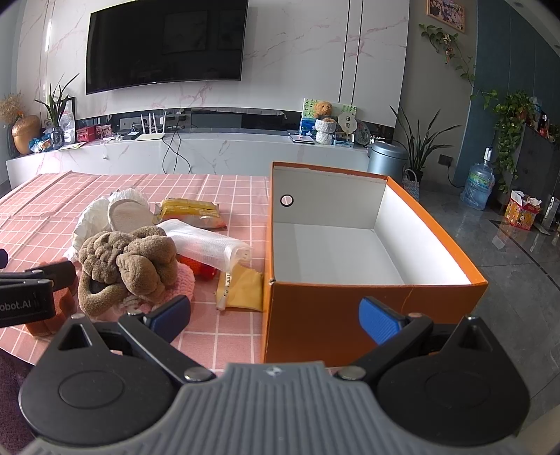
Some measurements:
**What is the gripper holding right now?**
The gripper isn't holding anything.

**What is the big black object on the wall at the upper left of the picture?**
A flat-screen TV

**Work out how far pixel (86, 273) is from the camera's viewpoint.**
24.2 cm

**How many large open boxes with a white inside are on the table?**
There is one large open box with a white inside on the table.

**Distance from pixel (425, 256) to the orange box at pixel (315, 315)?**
21.9 cm

